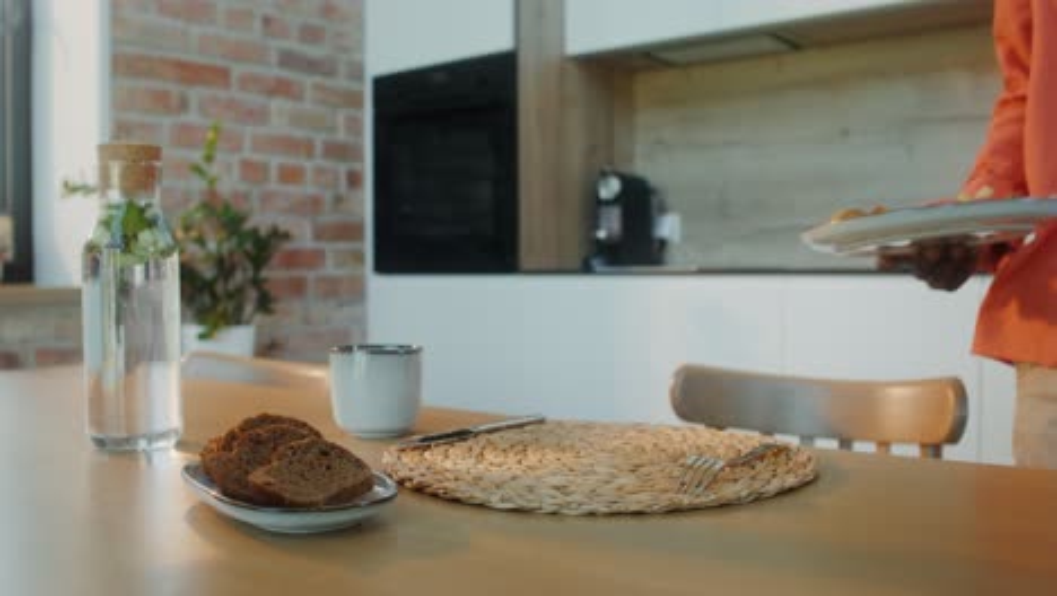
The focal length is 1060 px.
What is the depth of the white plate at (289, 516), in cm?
61.0
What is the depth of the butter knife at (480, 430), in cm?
90.6
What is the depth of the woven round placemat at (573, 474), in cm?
74.9
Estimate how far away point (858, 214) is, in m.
1.190
